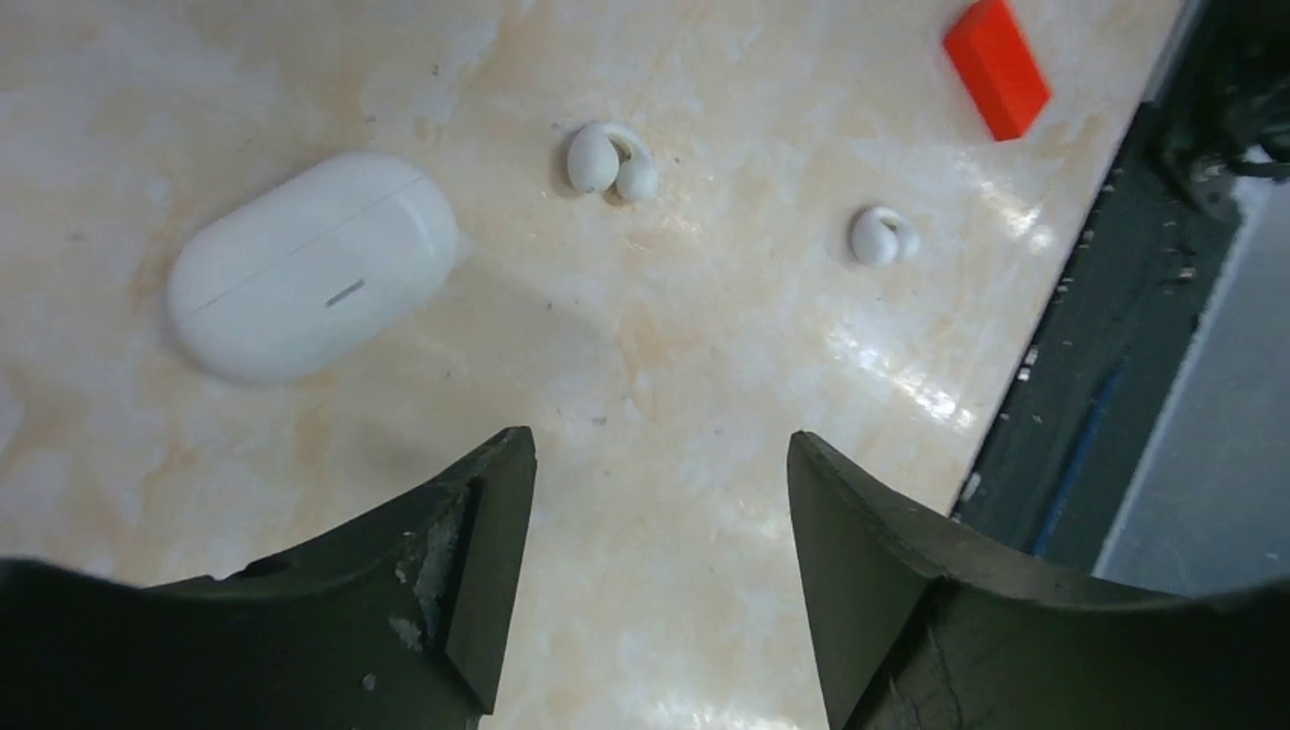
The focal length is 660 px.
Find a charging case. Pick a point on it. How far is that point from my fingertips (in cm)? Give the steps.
Where the fingertips would meet: at (655, 450), depth ≈ 14.9 cm
Charging case: at (333, 254), depth ≈ 15.4 cm
Ahead = object depth - fingertip depth = 15.4 - 14.9 = 0.5 cm
Right of the fingertips ≈ -7.6 cm
Down from the fingertips ≈ -4.5 cm
Distance = sqrt(ahead^2 + right^2 + down^2) = sqrt(0.5^2 + (-7.6)^2 + (-4.5)^2) = 8.8 cm
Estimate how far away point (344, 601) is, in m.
0.063
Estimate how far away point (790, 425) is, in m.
0.249
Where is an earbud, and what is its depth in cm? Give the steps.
Pixel: (610, 158)
Edge pixels: (570, 152), (656, 169)
Size in pixels = sqrt((656 - 570)^2 + (169 - 152)^2) = 88 px
Real size ≈ 2.6 cm
Distance = focal length * real size / size in pixels = 660 * 2.6 / 88 = 19.5 cm
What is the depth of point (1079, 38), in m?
0.292
